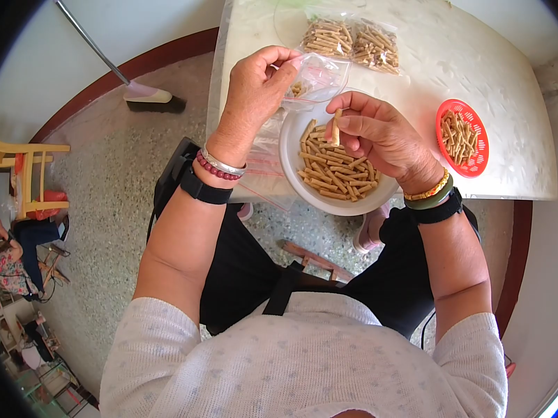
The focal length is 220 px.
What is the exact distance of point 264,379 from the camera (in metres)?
0.15

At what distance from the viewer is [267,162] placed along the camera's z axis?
365 mm

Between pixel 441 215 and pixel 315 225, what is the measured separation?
0.61 metres

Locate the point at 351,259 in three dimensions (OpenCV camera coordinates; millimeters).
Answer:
(287, 202, 806)

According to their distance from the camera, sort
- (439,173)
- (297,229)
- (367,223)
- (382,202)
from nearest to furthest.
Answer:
(439,173) < (382,202) < (367,223) < (297,229)

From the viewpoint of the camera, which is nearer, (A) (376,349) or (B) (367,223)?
(A) (376,349)

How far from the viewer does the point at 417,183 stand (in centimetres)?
20.4

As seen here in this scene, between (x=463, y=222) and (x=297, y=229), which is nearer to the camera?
(x=463, y=222)

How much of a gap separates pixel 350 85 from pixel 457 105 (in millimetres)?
241

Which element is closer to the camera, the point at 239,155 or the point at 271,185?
the point at 239,155

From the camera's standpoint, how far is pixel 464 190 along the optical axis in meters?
0.34

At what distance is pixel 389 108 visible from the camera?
190mm

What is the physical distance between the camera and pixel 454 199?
0.623 feet

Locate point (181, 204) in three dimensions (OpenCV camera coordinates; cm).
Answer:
(-11.5, -0.6, 23.5)

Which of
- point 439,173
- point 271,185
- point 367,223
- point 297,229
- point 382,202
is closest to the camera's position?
point 439,173

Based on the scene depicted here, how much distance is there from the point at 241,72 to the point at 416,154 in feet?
0.65

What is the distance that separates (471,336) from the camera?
5.36 inches

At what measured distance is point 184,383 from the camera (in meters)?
0.12

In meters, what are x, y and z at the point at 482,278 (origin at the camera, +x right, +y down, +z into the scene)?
(0.281, 0.095, 0.184)

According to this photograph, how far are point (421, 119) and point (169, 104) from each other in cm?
90.3

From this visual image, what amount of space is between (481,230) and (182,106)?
1619mm

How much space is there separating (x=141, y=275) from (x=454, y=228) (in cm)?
40.1

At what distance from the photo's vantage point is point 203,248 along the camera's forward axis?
26.7 centimetres
